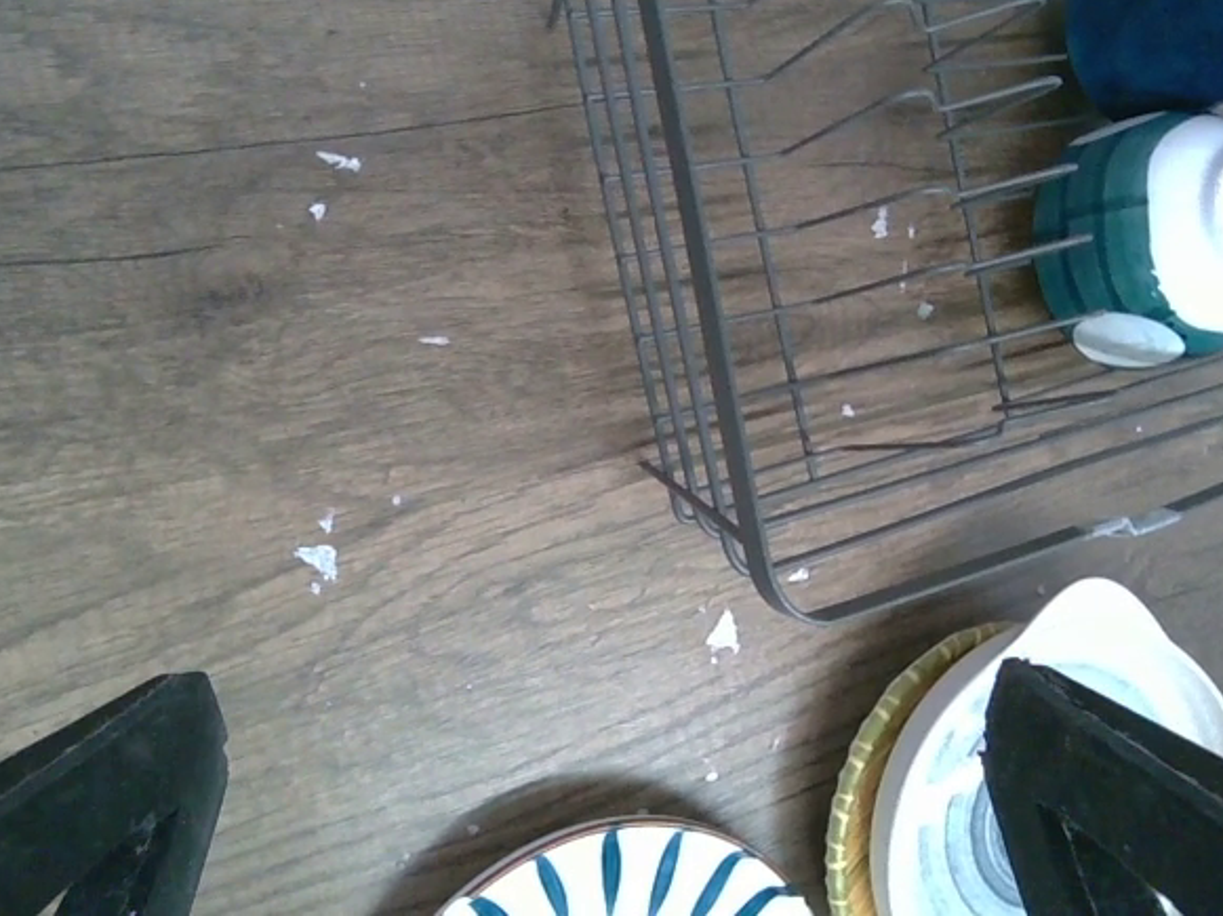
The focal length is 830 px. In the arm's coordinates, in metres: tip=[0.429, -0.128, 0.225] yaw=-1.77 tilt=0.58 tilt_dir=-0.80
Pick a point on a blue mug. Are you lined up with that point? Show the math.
Blue mug: pixel (1167, 1)
Spot straight below the gripper: (396, 538)
Gap right in the image: about 0.316 m
Gap up in the image: about 0.221 m
Image right, in the arm's axes = (cos(yaw), sin(yaw)) = (cos(-1.77), sin(-1.77)) = (-0.198, -0.980)
Image up, in the arm's axes = (-sin(yaw), cos(yaw)) = (0.980, -0.198)
Move = gap right * image right + gap up * image up = 0.316 * (-0.198, -0.980) + 0.221 * (0.980, -0.198) = (0.154, -0.353) m
New position = tip + move = (0.429, -0.128) + (0.154, -0.353) = (0.583, -0.481) m
Length of the move = sqrt(0.154^2 + (-0.353)^2) = 0.385 m
Lined up (within 0.02 m)? 0.385 >= 0.02, so no
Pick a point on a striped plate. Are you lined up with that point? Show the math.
Striped plate: pixel (624, 864)
Spot straight below the gripper: (396, 538)
Gap right in the image: about 0.084 m
Gap up in the image: about -0.128 m
Image right, in the arm's axes = (cos(yaw), sin(yaw)) = (cos(-1.77), sin(-1.77)) = (-0.198, -0.980)
Image up, in the arm's axes = (-sin(yaw), cos(yaw)) = (0.980, -0.198)
Move = gap right * image right + gap up * image up = 0.084 * (-0.198, -0.980) + (-0.128) * (0.980, -0.198) = (-0.142, -0.057) m
New position = tip + move = (0.429, -0.128) + (-0.142, -0.057) = (0.287, -0.185) m
Length of the move = sqrt((-0.142)^2 + (-0.057)^2) = 0.153 m
Lined up (within 0.02 m)? 0.153 >= 0.02, so no
